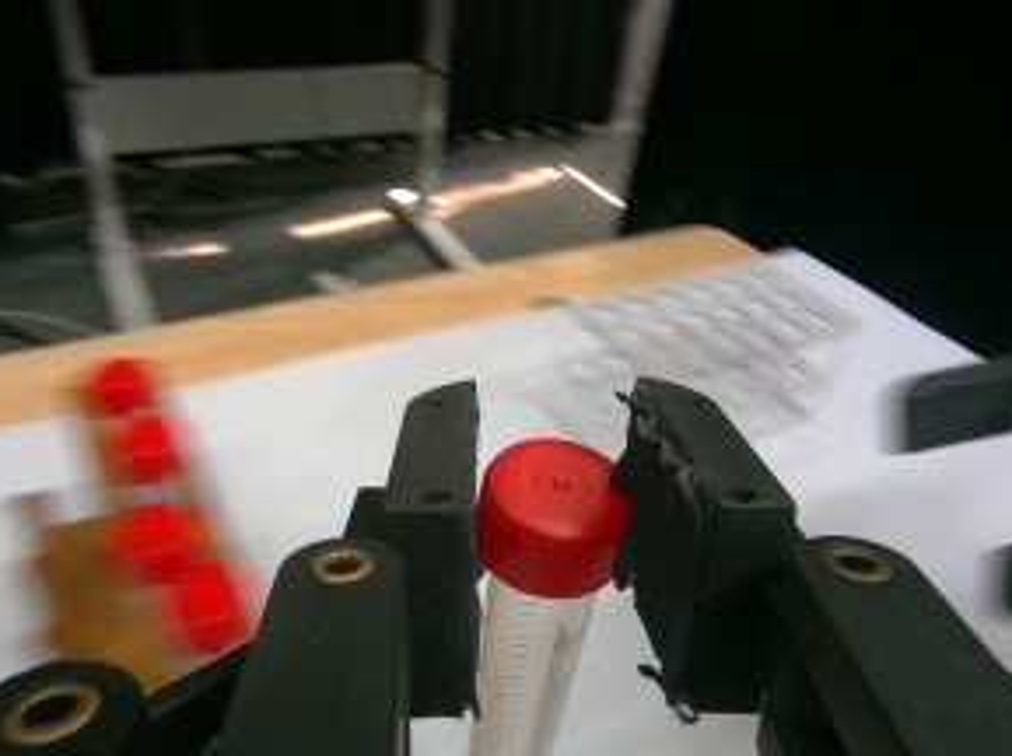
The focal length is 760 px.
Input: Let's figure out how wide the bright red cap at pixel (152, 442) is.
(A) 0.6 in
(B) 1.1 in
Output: A
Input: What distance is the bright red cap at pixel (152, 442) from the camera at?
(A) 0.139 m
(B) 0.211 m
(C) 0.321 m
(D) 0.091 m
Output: B
